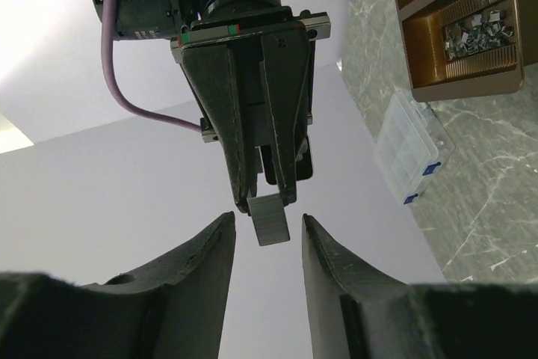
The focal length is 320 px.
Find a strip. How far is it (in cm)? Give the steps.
Position in the image: (270, 218)
Opposite edges: (253, 223), (285, 216)
Apparent span = sqrt((285 - 253)**2 + (223 - 216)**2) = 33 px
Physical span ~ 1.2 cm
Depth = focal length * physical span / apparent span = 320 * 1.2 / 33 = 11.6 cm
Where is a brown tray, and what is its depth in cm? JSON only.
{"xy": [428, 75], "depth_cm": 47.0}
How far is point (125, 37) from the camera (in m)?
0.22
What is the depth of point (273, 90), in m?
0.14
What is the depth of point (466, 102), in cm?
44.0
